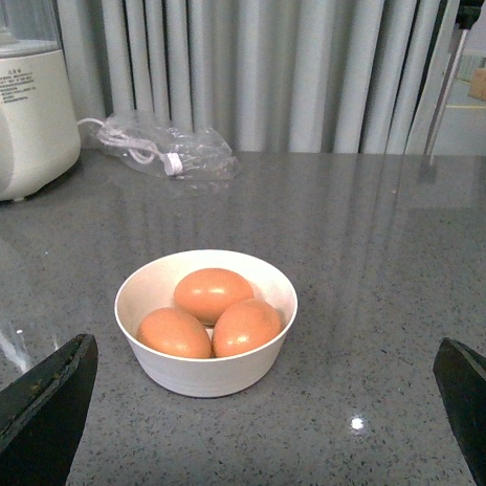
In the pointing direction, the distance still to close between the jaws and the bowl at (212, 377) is 10 centimetres.
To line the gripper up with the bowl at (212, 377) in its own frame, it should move 2 centimetres left and 11 centimetres down.
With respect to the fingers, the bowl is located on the left.
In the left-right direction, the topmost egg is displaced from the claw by 2 centimetres left.
